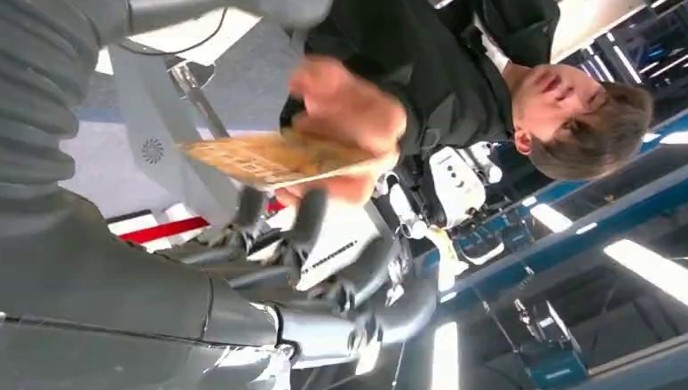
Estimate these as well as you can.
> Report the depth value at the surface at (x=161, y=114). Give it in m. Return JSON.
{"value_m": 1.3}
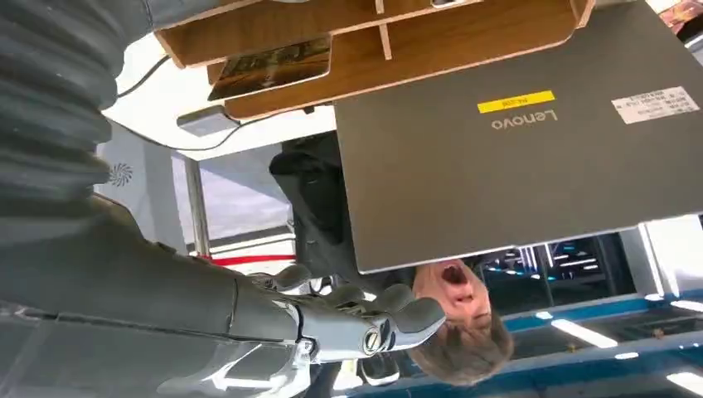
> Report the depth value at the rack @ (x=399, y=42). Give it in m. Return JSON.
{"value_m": 0.2}
